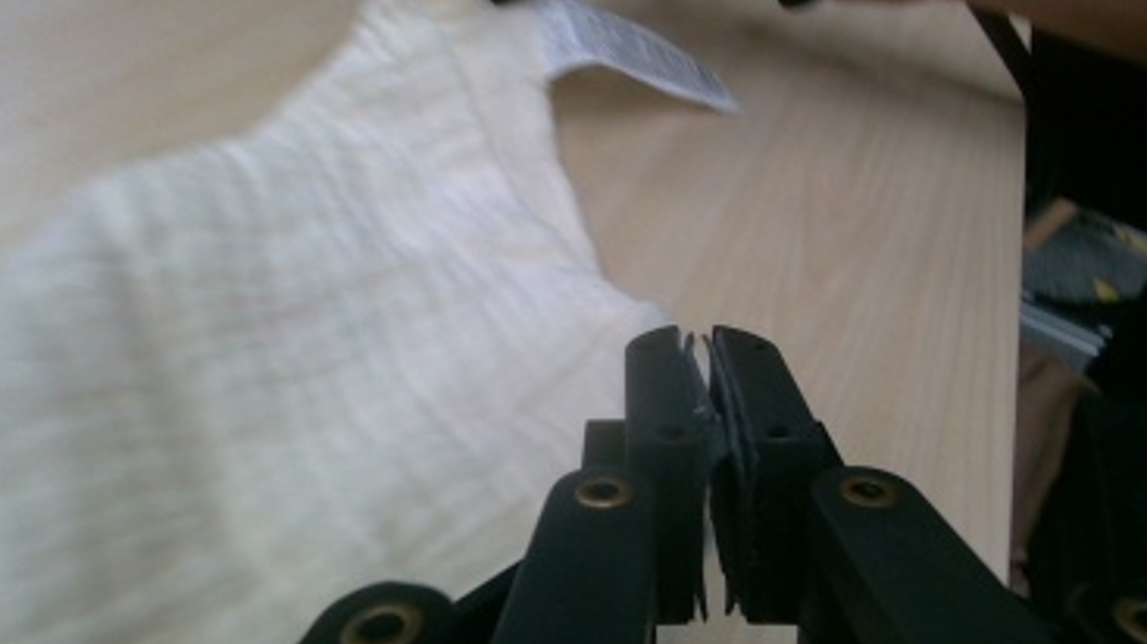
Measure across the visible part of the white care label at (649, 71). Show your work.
Physical size ≈ 8.3 cm
Endpoints: (541, 28), (738, 107)
Size in pixels = √((738 − 541)² + (107 − 28)²) = 212 px
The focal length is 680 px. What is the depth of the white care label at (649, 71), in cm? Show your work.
Depth = focal length × physical size / size in pixels = 680 × 8.3 / 212 = 26.6 cm
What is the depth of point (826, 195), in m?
0.25
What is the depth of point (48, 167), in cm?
18.0
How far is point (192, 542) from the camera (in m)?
0.14
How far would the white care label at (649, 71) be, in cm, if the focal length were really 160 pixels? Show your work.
Depth = focal length × physical size / size in pixels = 160 × 8.3 / 212 = 6.3 cm
